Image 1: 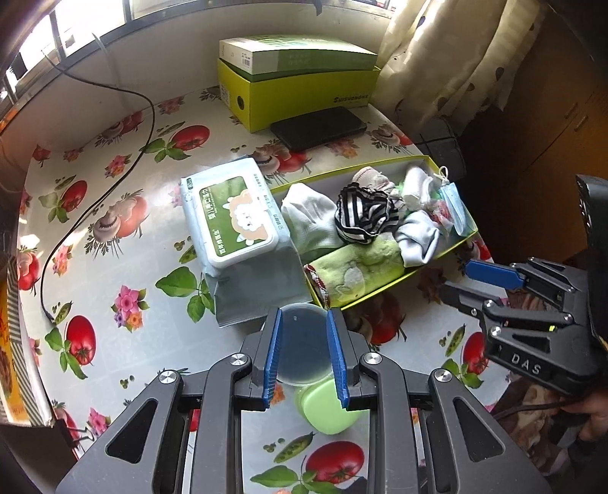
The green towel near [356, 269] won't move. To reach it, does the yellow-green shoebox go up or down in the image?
Down
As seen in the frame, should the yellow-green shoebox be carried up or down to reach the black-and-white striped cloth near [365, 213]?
Down
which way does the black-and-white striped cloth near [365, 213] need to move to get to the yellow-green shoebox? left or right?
Left
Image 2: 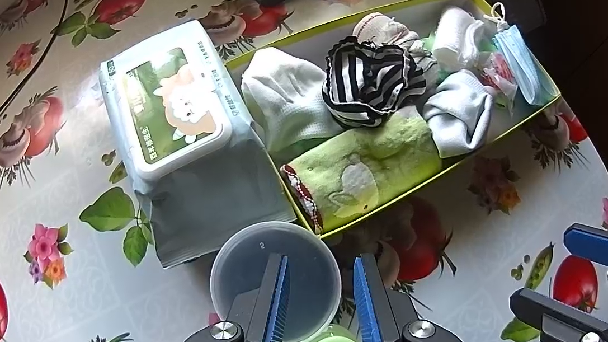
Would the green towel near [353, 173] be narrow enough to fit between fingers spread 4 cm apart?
Nope
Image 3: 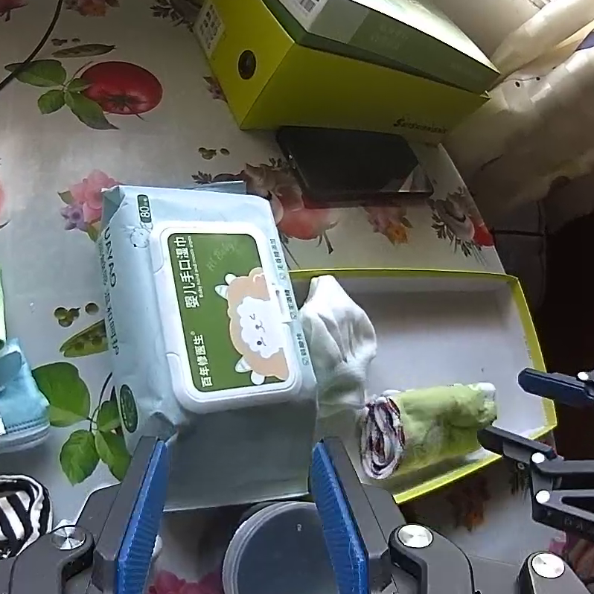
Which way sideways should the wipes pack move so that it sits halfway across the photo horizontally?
Right
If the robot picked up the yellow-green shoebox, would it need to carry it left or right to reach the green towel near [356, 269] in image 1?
Right
